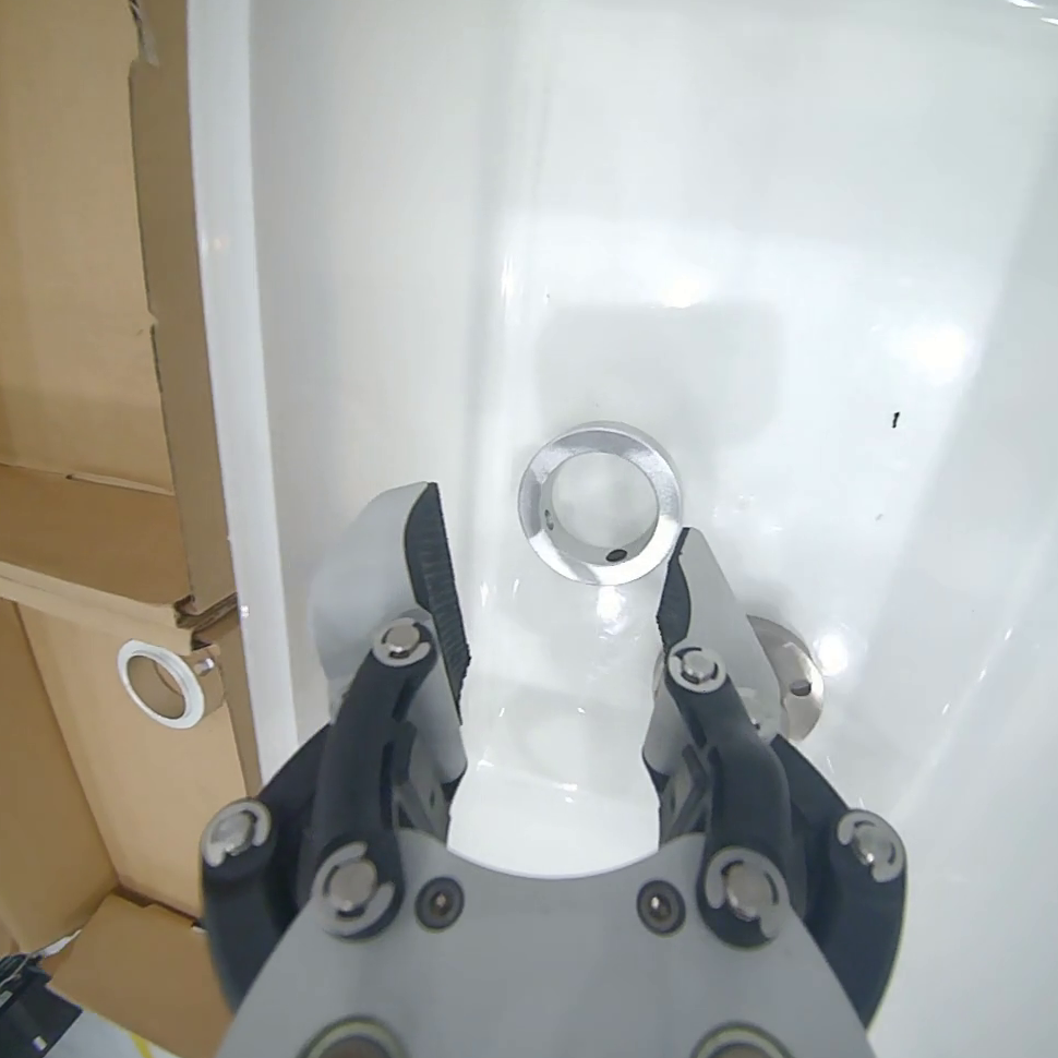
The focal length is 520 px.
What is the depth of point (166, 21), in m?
0.097
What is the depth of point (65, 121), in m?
0.168
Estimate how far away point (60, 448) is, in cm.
21.9
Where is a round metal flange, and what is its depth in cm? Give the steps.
Pixel: (590, 563)
Edge pixels: (518, 503), (682, 503)
Apparent size = 682 - 518 = 164 px
True size ≈ 5.0 cm
Distance from the camera = focal length * true size / apparent size = 520 * 5.0 / 164 = 15.9 cm
